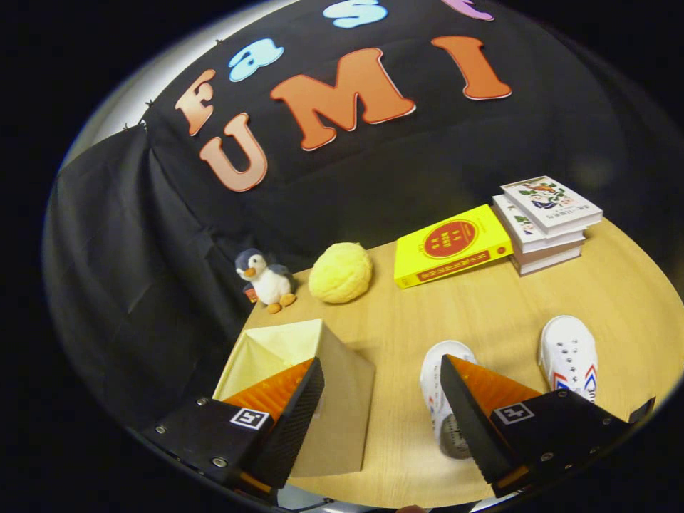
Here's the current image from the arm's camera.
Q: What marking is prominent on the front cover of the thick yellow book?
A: A large red oval
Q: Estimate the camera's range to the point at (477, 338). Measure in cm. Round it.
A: It's about 31 cm away.
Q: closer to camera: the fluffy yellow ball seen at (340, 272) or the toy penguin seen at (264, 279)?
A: That's the fluffy yellow ball.
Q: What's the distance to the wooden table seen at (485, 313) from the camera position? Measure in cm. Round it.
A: 34 cm, roughly.
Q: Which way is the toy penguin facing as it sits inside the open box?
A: The penguin is outside the box, on the table.
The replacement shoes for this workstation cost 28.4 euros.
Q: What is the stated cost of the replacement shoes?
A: The replacement shoes cost 28.4 euros.
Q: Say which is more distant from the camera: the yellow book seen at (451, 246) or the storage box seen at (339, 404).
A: The yellow book is more distant.
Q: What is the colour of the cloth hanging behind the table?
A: Black
